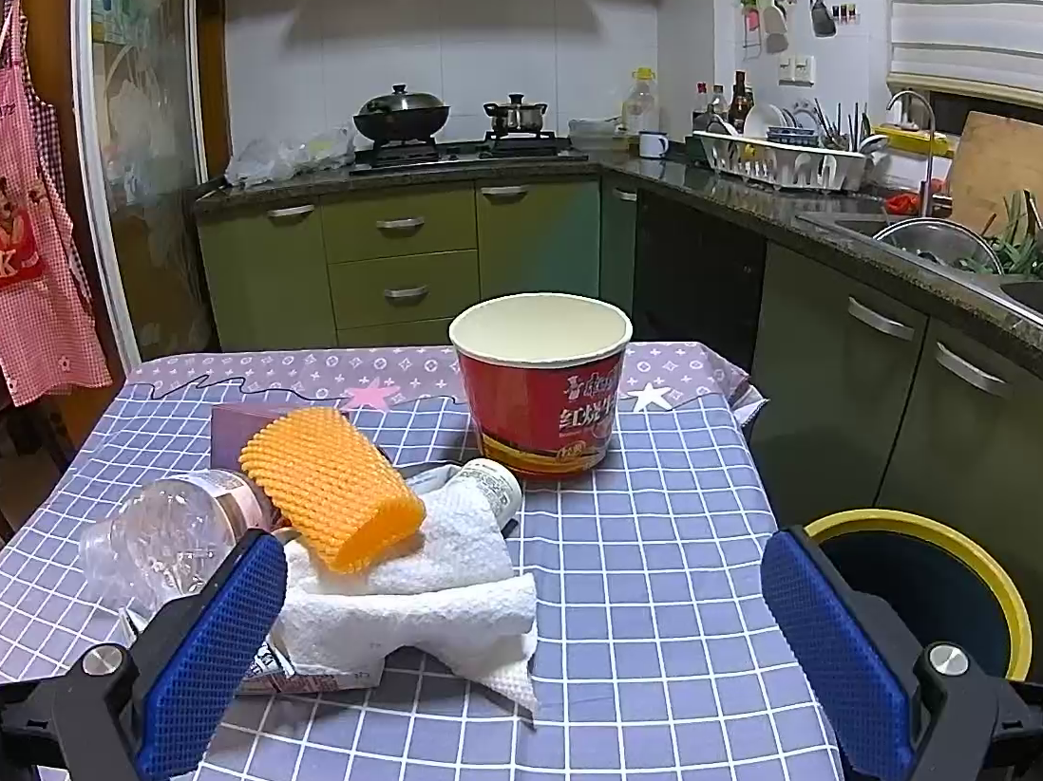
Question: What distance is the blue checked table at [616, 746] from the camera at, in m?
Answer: 0.24 m

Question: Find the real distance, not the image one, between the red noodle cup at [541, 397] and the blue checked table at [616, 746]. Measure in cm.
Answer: 23 cm

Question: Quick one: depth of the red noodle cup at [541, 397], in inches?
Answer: 15 in

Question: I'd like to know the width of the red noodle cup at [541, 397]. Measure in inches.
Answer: 4 in

